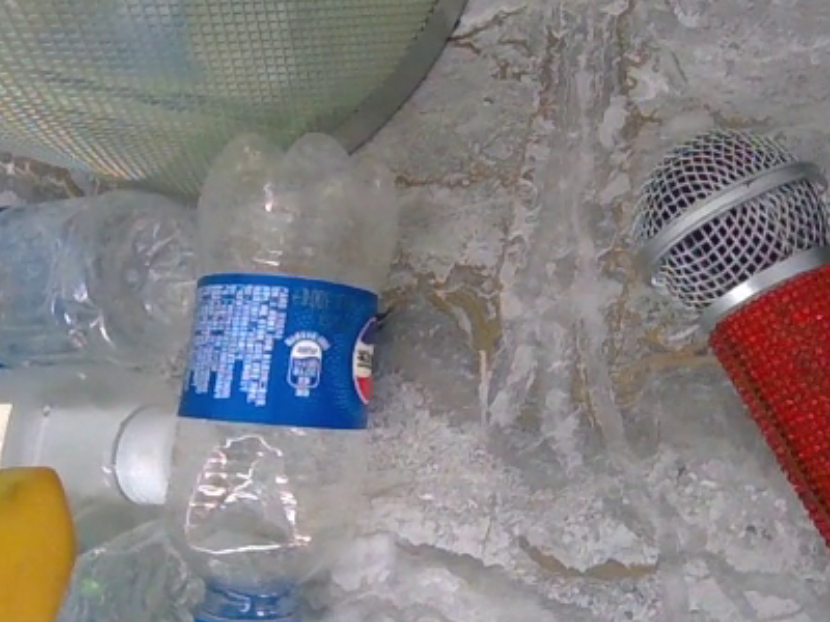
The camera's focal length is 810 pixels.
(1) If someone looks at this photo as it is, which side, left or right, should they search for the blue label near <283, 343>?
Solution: left
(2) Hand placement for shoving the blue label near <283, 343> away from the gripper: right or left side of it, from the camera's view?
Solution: right
